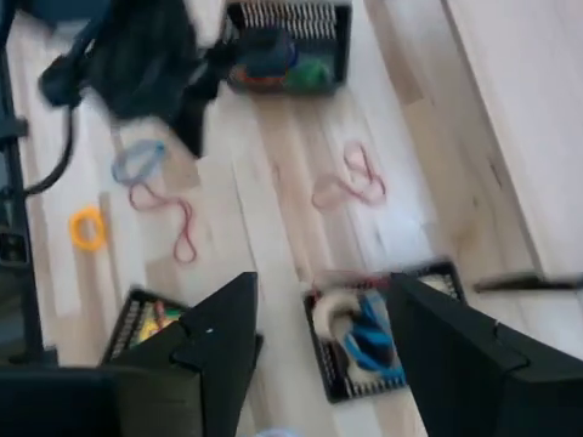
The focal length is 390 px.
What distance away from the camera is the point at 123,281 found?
0.473 m

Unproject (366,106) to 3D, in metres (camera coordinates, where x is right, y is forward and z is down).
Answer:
(0.093, 0.492, -0.140)

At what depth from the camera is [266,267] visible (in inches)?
18.22

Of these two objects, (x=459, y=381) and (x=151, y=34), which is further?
(x=151, y=34)

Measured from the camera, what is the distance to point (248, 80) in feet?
1.540

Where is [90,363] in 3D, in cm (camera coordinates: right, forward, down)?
(-23.7, 45.7, 17.1)

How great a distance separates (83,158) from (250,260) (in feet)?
0.860

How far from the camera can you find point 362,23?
51.6 centimetres

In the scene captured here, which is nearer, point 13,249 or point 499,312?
point 499,312

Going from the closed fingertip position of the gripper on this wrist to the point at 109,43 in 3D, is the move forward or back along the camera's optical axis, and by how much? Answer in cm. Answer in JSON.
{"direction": "forward", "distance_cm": 12.4}

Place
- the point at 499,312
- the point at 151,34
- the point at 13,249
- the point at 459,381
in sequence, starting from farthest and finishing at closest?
the point at 13,249, the point at 499,312, the point at 151,34, the point at 459,381

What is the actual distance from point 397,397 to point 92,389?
44.8 cm

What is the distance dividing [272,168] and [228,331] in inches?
16.53

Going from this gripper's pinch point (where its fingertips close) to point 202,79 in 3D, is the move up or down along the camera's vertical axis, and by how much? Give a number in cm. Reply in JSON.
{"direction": "up", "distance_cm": 12.0}

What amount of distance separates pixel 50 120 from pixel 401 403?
563mm

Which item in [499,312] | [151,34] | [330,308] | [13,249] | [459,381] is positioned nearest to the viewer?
[459,381]

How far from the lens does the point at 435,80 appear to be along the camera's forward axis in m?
0.492

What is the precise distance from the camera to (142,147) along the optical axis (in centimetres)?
50.6

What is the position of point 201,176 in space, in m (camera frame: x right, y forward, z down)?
(-0.113, 0.491, -0.052)

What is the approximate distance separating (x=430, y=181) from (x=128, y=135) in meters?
0.386

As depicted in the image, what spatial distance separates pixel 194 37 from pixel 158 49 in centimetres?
4.6

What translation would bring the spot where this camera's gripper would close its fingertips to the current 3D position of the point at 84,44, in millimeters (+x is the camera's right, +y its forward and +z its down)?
(-147, 150, -135)

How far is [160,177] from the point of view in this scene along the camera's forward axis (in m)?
0.495

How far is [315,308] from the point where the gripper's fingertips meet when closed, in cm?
28.8

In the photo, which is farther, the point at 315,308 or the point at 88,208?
the point at 88,208

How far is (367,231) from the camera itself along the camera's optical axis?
0.462m

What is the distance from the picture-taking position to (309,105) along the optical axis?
499mm
